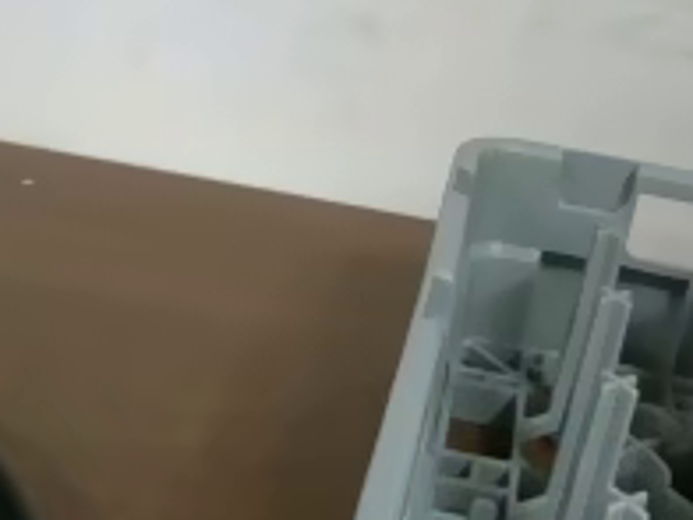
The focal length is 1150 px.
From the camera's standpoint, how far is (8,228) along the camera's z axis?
1.862ft

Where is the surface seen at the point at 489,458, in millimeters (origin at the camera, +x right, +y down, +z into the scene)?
(51, 71, 404)

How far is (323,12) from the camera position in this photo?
24.00 inches

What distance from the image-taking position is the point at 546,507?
0.39 m

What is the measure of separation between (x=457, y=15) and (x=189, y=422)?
0.28 metres

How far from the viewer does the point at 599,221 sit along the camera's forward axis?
0.46 meters

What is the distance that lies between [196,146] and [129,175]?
0.04 metres

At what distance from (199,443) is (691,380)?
0.654 feet

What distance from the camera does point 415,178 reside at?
0.64m

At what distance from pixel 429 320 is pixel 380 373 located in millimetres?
181

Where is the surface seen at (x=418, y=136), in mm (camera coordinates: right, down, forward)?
(40, -66, 629)

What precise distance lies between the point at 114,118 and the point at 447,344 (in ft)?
1.25

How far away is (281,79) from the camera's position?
0.63 metres

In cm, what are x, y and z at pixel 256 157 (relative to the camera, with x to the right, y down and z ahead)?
(-5.0, -5.6, 64.6)

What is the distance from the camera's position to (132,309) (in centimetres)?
51.1

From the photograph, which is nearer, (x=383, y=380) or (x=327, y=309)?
(x=383, y=380)

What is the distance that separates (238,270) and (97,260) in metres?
0.07

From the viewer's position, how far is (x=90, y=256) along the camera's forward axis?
552 mm

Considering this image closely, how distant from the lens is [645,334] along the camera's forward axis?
0.47m
